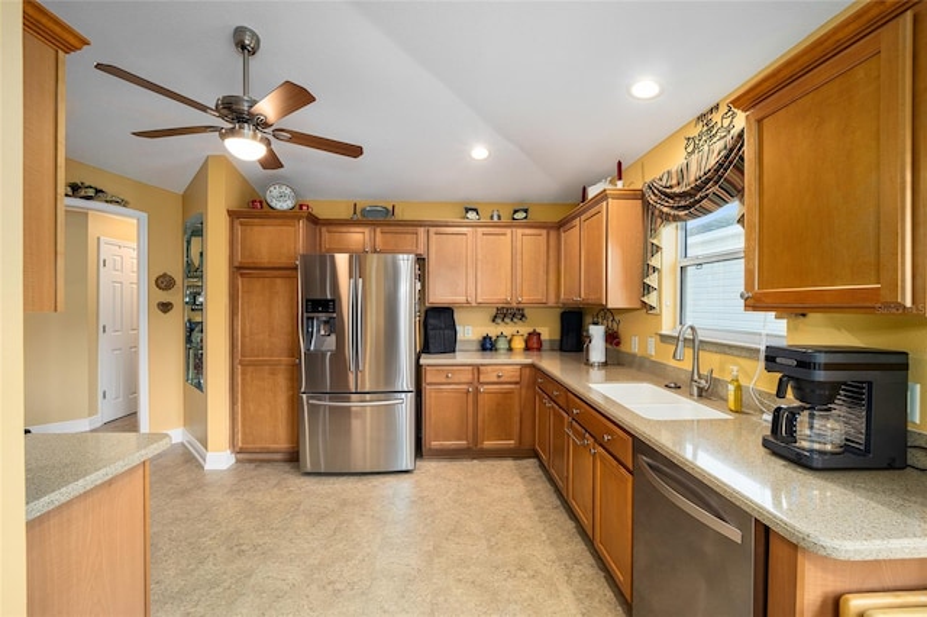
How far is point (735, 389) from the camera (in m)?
1.896
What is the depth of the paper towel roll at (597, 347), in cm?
325.6
